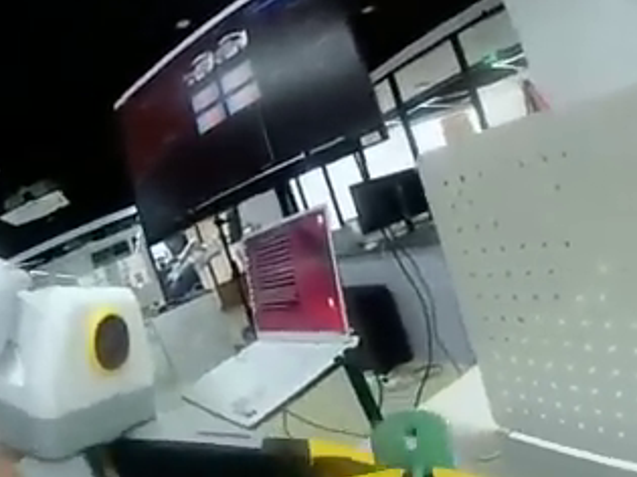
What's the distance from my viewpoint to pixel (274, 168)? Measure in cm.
71.8 centimeters
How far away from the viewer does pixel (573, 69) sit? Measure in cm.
225.5 centimeters
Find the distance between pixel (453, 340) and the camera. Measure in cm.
263.1 centimeters
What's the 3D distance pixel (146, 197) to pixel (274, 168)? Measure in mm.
357 millimeters
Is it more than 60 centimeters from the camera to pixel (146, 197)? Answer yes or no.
yes
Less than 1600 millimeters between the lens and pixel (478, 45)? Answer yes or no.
no
